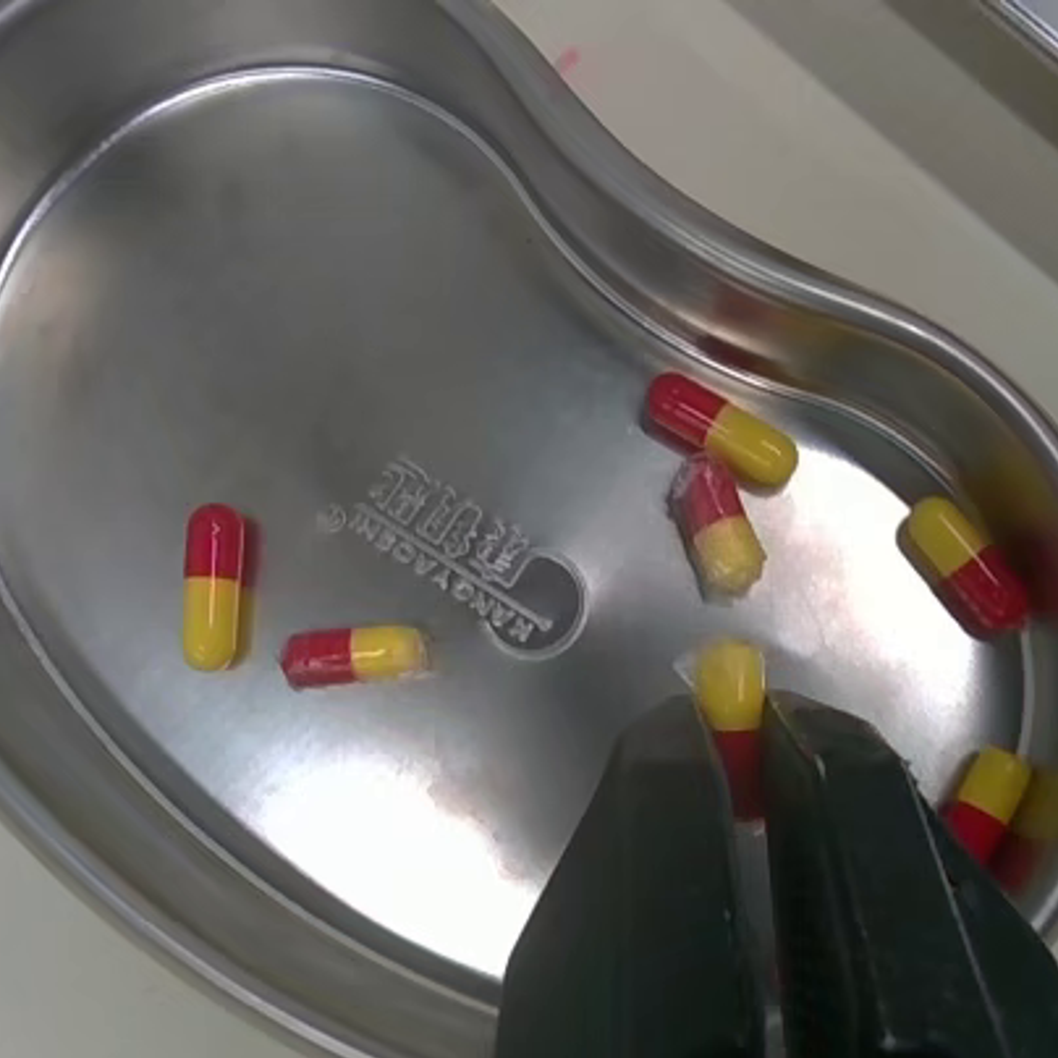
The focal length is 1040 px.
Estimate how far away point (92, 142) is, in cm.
14.9
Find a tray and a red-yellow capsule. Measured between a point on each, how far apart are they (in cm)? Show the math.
Tray: pixel (310, 263), depth ≈ 14.8 cm
Red-yellow capsule: pixel (216, 538), depth ≈ 14.0 cm
Difference across the image ≈ 4.2 cm
Depth difference = 14.8 − 14.0 = 0.8 cm
Total distance = √(difference across the image² + depth difference²) = √(4.2² + 0.8²) = 4.3 cm
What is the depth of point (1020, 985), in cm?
6.3
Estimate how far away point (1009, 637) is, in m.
0.137
